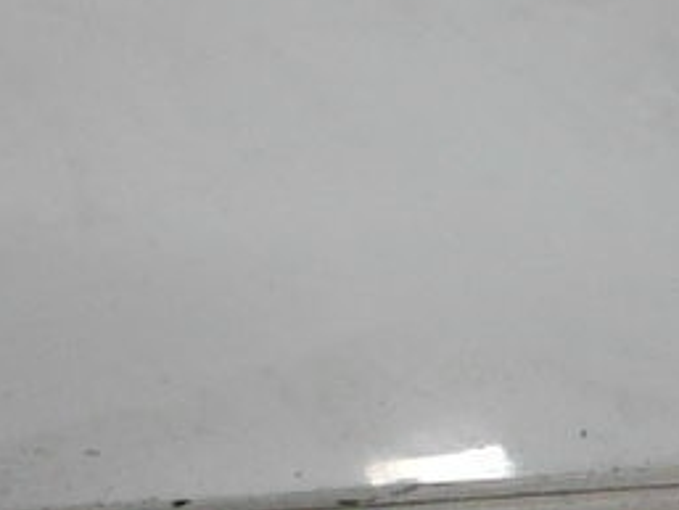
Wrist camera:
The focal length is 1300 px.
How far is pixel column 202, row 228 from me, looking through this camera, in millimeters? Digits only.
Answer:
193
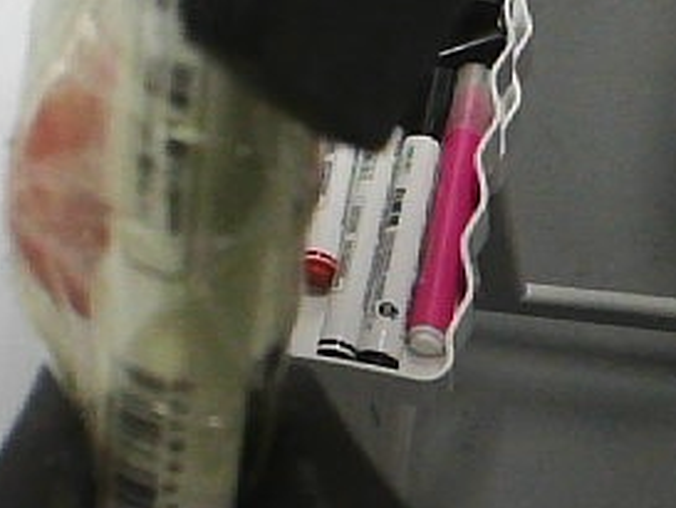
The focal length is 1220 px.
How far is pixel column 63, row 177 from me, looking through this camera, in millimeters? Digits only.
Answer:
96
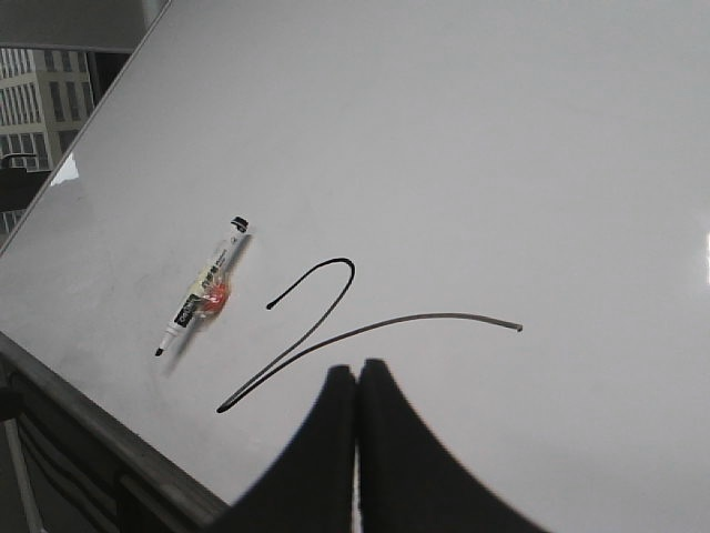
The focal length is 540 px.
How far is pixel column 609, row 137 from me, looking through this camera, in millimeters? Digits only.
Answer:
334
